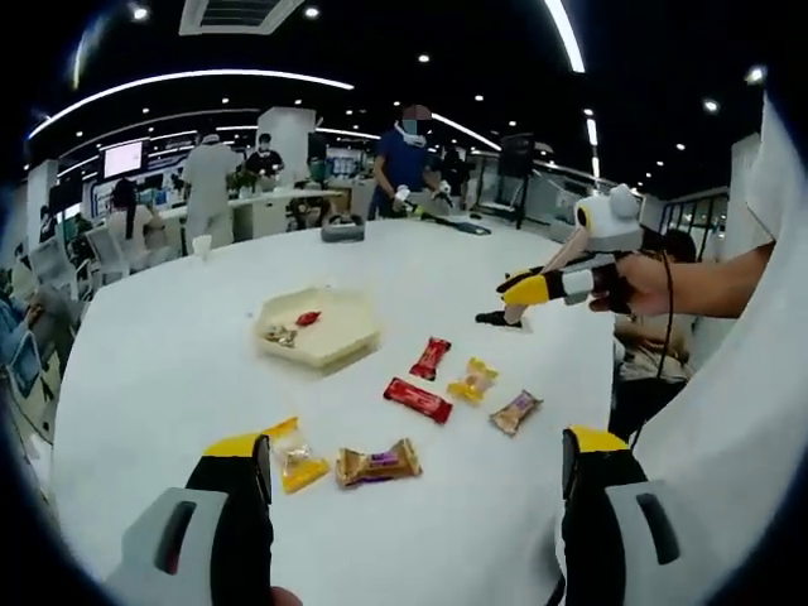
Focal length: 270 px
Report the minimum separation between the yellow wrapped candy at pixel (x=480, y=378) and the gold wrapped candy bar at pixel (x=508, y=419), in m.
0.031
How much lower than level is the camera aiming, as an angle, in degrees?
27
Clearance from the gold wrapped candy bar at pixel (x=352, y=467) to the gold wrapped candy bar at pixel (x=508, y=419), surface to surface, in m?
0.113
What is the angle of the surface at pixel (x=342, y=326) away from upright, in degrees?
85
